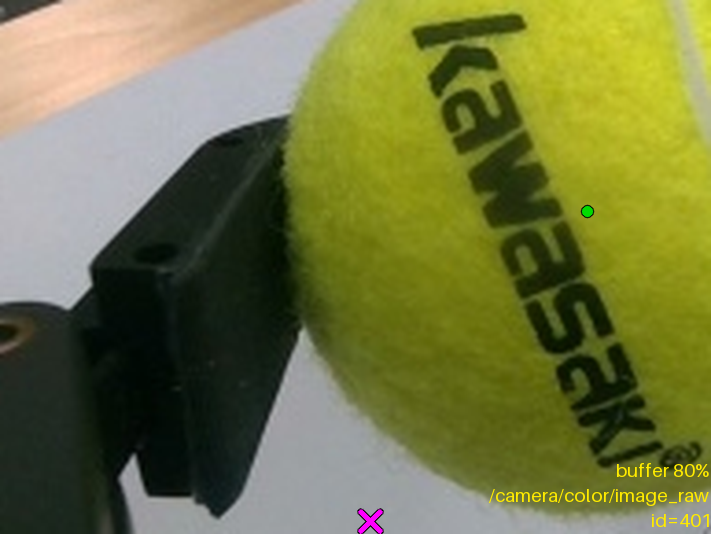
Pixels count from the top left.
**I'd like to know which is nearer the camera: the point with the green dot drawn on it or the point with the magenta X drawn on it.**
the point with the green dot drawn on it

